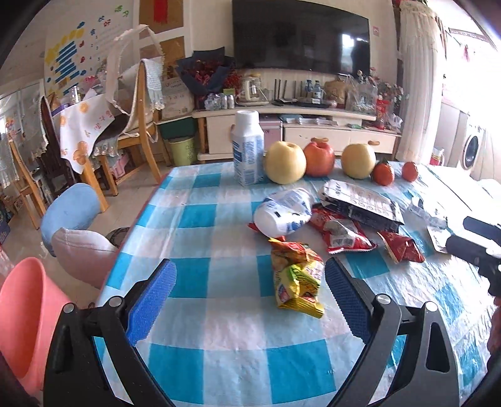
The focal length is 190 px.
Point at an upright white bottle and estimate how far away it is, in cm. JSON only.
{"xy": [247, 147], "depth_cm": 31.7}
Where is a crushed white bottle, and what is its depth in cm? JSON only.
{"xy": [282, 213], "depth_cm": 21.8}
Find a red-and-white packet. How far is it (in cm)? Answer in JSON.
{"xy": [344, 235], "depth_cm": 20.8}
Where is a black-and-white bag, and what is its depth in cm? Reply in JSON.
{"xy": [360, 203], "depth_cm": 24.6}
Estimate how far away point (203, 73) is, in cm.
107.9
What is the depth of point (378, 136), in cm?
133.9
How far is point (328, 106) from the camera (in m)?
1.30
